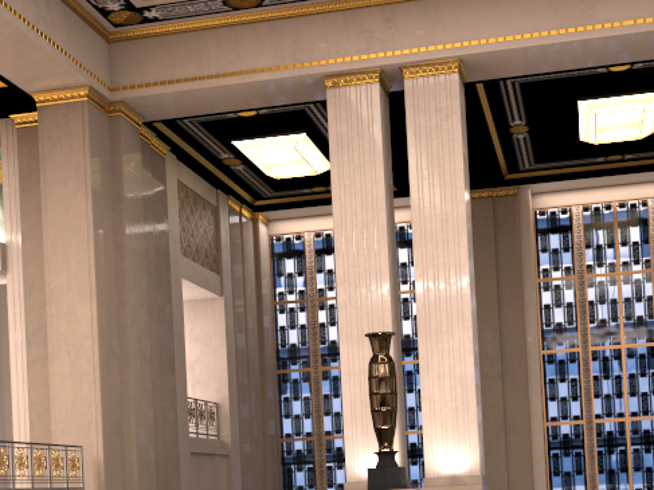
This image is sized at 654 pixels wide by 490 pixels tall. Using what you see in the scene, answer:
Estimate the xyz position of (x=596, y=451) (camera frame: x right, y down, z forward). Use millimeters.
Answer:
(4952, 3747, 21333)

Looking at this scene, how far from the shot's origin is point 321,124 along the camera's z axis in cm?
1840

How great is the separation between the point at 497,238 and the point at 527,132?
306 cm

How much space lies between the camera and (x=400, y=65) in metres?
15.7

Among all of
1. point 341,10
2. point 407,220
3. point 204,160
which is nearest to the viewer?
point 341,10

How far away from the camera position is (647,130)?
62.7ft

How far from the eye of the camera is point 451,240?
1518 centimetres

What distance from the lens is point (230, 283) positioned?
835 inches

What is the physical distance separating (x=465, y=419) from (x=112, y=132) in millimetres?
6169

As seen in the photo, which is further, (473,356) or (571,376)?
(571,376)

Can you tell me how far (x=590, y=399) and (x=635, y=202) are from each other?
3701mm

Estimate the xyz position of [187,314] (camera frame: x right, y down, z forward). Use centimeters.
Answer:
(-244, 122, 2084)

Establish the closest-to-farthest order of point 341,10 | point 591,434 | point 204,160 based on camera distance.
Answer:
point 341,10 < point 204,160 < point 591,434

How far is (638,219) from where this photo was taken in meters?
22.0

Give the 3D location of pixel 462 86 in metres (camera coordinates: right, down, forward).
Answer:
(1.77, -2.02, 16.03)

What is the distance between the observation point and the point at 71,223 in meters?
15.6

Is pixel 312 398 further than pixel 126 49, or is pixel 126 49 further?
pixel 312 398

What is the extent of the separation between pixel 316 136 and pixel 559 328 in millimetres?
6226

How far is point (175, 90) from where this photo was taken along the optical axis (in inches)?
639

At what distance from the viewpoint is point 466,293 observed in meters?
15.0

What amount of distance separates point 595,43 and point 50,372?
8029 millimetres

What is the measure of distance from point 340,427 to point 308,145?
605 cm

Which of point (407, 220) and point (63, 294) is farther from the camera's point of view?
point (407, 220)
